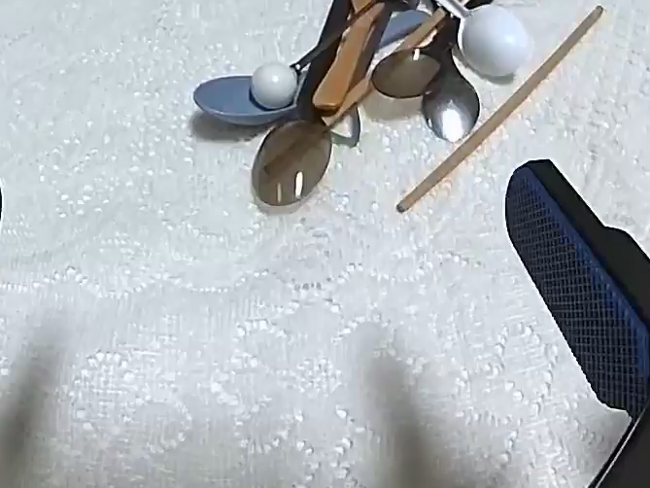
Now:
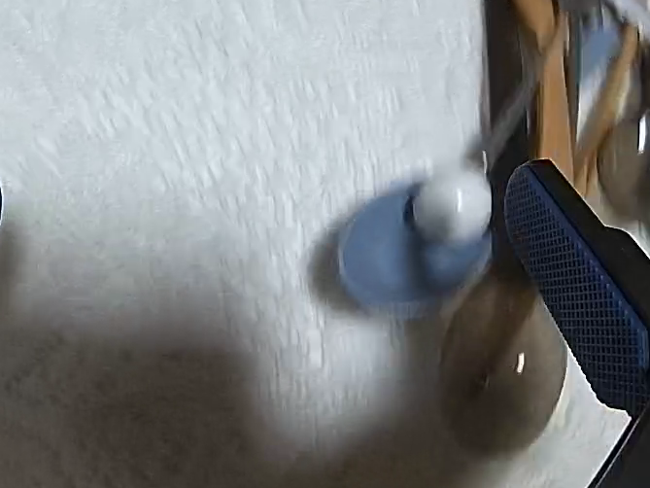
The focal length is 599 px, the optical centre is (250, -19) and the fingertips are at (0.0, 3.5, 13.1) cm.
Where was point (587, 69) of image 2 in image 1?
[392, 29]
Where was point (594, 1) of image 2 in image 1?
out of view
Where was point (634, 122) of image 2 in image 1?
[431, 58]
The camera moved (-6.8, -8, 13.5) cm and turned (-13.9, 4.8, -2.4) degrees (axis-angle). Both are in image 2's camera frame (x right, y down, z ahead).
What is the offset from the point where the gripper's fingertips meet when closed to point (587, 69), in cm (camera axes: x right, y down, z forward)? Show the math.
Same point in image 1: (392, 29)
Lens distortion: too large to triangulate
Estimated depth ≈ 18.6 cm
Right of the camera ≈ 11.9 cm
Down from the camera ≈ 3.1 cm
Offset = (right, down, depth) − fingertips = (11.9, 3.1, 18.6) − (0.0, 3.5, 13.1) = (11.9, -0.4, 5.5) cm
Would closing now pinch that exact spot? no
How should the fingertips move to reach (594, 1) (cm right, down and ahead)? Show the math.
Same point in image 1: out of view, so can't triangulate
Estimated depth ≈ 21.1 cm
Right of the camera ≈ 13.7 cm
Down from the camera ≈ 0.8 cm
Offset = (right, down, depth) − fingertips = (13.7, 0.8, 21.1) − (0.0, 3.5, 13.1) = (13.7, -2.7, 8.0) cm
Would closing now pinch that exact spot? no
